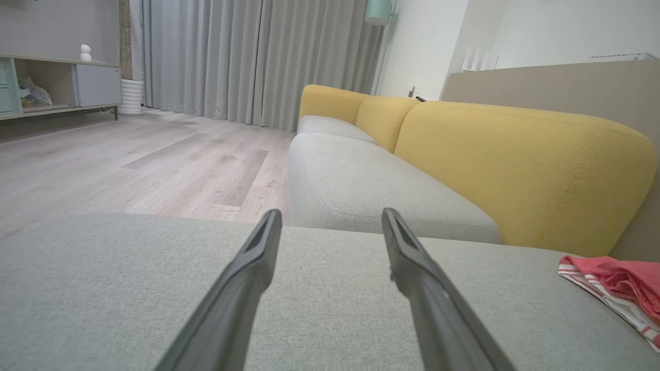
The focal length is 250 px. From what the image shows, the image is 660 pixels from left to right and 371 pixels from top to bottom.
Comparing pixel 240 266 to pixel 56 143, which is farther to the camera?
pixel 56 143

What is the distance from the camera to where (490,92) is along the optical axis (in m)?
1.307

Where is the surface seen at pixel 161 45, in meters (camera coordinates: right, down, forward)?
(-2.070, -1.867, 3.013)

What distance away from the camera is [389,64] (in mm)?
2926

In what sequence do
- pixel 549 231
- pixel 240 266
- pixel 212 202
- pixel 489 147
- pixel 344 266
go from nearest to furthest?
pixel 240 266 < pixel 344 266 < pixel 549 231 < pixel 489 147 < pixel 212 202

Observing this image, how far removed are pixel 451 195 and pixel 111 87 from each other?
2.827m

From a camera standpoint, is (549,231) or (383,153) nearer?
(549,231)

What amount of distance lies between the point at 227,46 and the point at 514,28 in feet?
9.935

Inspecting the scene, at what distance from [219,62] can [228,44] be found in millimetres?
248

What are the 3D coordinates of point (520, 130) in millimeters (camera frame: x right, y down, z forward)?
(593, -206, 767)

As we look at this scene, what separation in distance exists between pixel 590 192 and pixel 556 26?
1.220 m

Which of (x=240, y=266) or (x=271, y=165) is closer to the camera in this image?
(x=240, y=266)

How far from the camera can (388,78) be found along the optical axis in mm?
2864

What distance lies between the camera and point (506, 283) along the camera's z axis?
34.5 cm

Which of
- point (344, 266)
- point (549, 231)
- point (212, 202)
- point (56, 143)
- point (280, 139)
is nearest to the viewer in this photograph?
point (344, 266)

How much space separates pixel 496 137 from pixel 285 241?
32.78 inches

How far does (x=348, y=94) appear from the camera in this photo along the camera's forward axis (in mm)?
2716

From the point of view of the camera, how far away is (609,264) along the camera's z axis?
35.6 cm

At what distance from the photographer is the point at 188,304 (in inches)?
8.86

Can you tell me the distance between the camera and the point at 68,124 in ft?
6.241

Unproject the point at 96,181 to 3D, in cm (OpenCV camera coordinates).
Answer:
(-112.1, -7.2, 116.9)

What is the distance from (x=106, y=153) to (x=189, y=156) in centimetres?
46.8

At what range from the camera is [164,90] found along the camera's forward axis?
3.197 meters
